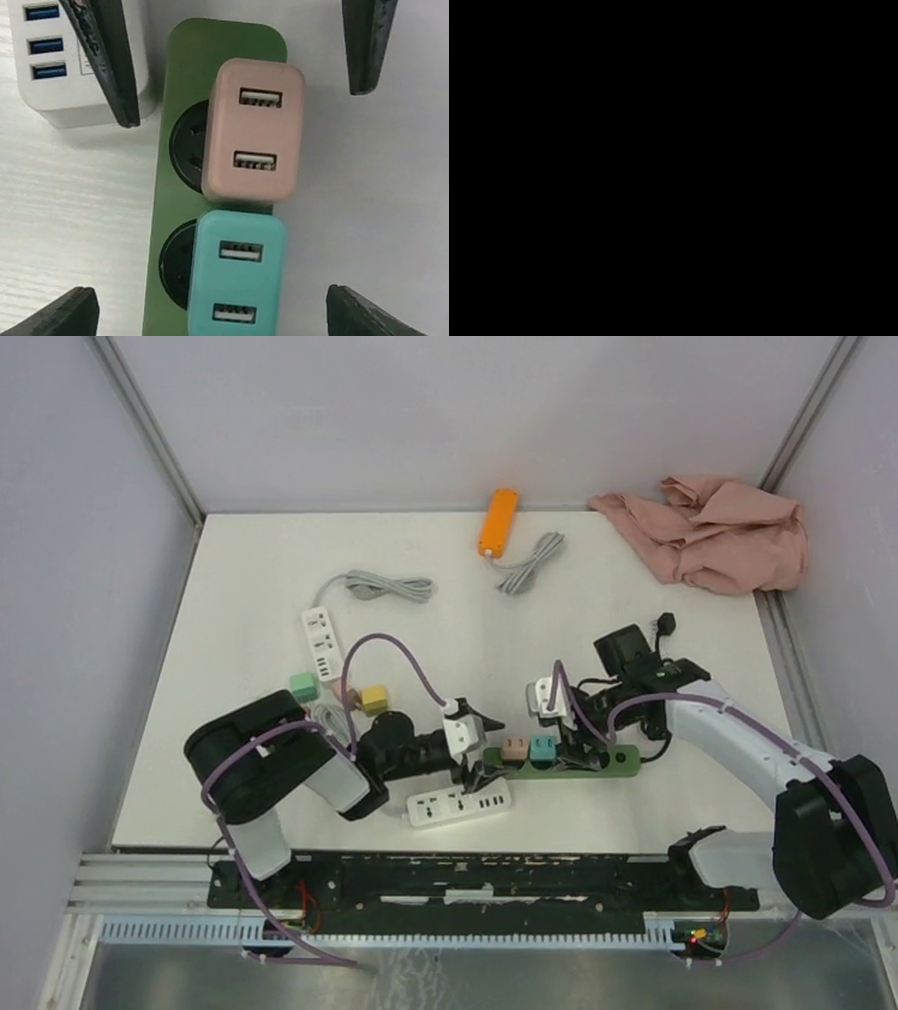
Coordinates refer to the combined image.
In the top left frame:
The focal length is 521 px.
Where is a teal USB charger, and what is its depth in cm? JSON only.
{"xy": [238, 277], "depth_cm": 14.8}
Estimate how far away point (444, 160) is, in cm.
22.6
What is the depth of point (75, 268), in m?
0.223
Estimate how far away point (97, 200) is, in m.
0.222
